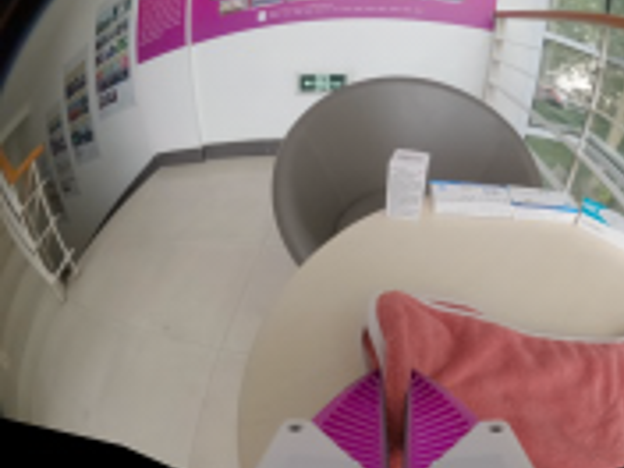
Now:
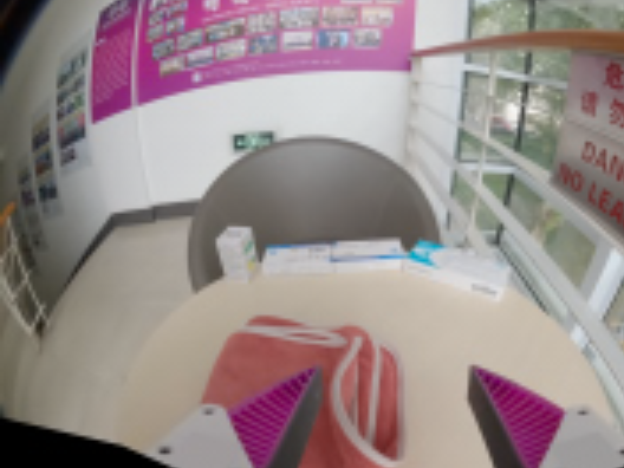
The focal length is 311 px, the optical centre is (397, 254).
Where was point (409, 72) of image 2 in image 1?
[492, 30]
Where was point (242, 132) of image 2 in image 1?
[311, 73]
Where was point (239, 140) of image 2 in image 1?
[307, 80]
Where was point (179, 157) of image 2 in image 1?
[237, 96]
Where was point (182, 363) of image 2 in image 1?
[356, 323]
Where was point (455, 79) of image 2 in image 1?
[538, 44]
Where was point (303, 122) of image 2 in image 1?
[377, 67]
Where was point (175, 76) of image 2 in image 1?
[237, 15]
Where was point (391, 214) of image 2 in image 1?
[496, 167]
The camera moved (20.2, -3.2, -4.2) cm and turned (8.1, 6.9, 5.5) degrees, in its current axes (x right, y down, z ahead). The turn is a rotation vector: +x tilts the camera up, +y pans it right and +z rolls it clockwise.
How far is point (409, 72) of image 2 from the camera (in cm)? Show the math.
Same point in image 1: (492, 30)
Lens distortion: too large to triangulate
Depth ≈ 191.3 cm
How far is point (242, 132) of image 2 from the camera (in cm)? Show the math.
Same point in image 1: (311, 73)
Lens distortion: too large to triangulate
Depth ≈ 197.4 cm
